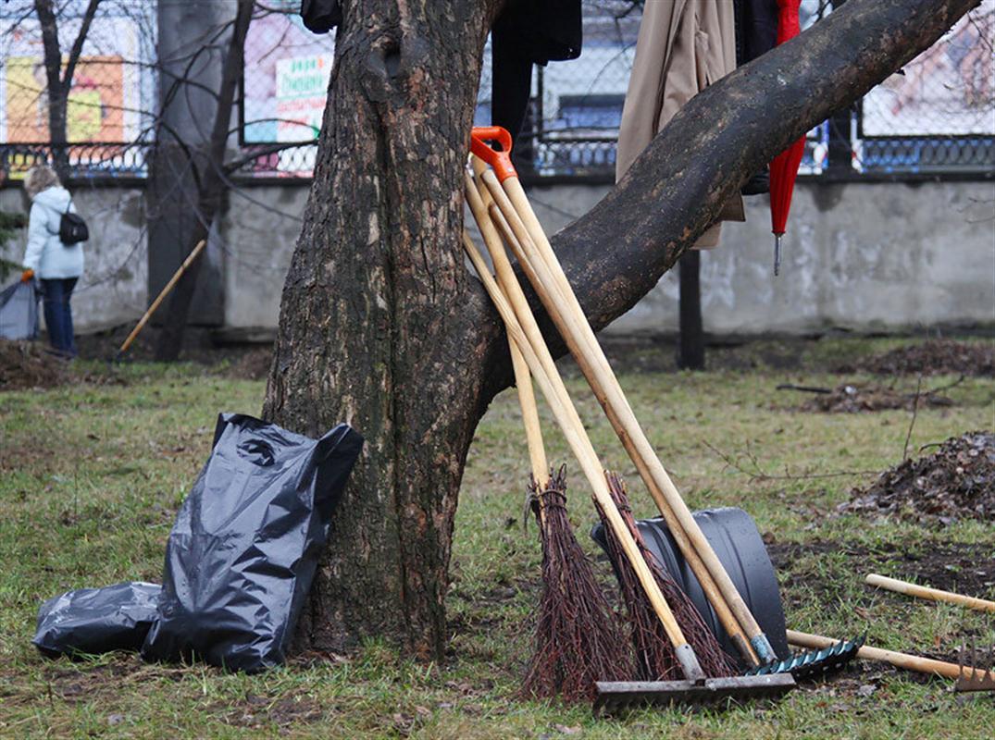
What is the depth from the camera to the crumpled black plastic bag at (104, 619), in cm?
762.1
